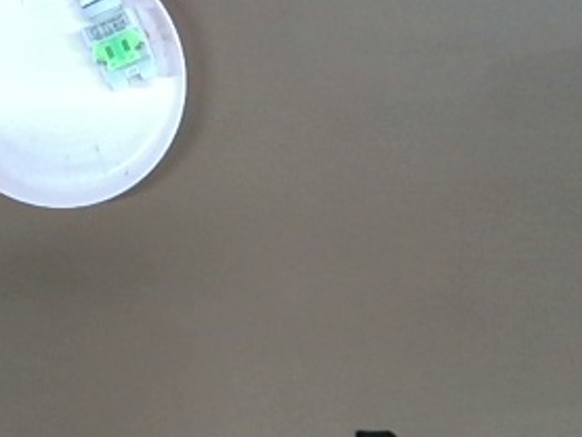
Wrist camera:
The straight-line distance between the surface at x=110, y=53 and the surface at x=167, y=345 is 22.8 centimetres.
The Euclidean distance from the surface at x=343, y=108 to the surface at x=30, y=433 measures 35.5 centimetres.
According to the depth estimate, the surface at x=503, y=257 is 60.1 centimetres from the camera.
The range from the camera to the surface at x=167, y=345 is 62.0 centimetres.
